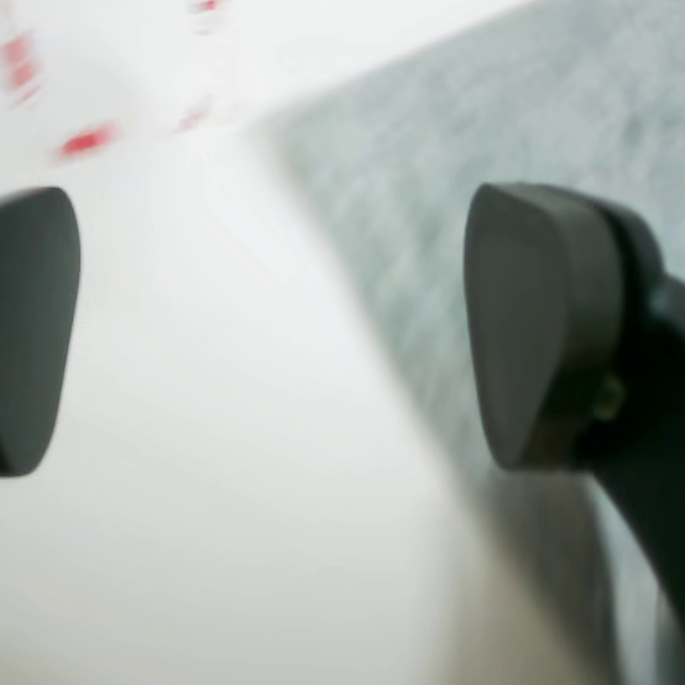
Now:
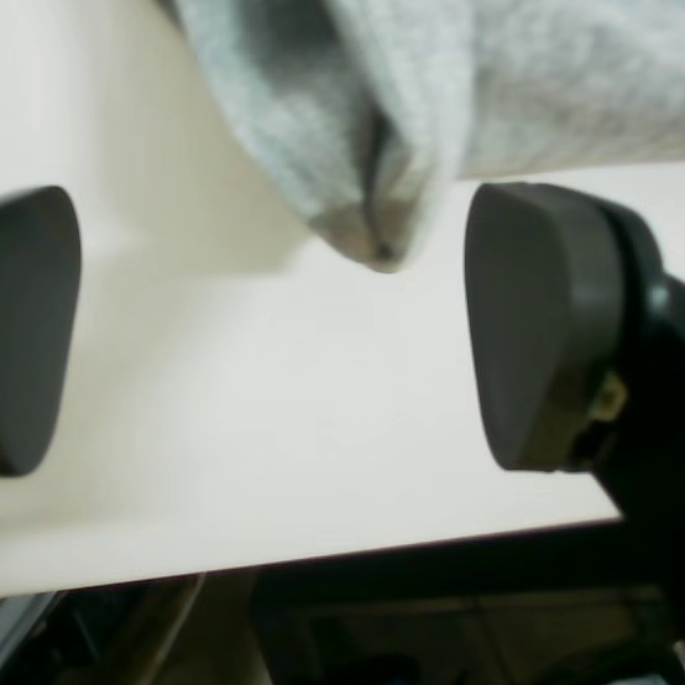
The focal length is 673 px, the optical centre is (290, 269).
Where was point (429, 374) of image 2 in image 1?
out of view
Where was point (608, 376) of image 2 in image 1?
on the gripper
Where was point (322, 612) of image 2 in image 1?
out of view
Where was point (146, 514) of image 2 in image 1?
out of view
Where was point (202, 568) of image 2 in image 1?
out of view
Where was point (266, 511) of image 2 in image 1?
out of view
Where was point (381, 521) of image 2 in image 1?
out of view
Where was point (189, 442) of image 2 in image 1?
out of view
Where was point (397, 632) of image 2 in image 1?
out of view
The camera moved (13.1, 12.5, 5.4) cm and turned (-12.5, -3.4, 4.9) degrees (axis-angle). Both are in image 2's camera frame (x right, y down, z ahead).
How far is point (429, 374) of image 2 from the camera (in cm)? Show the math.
Match in image 1: out of view, so can't triangulate
Depth ≈ 19.3 cm
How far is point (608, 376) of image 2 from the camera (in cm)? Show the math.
Match in image 1: it moves with the camera, so can't triangulate
Depth ≈ 7.7 cm
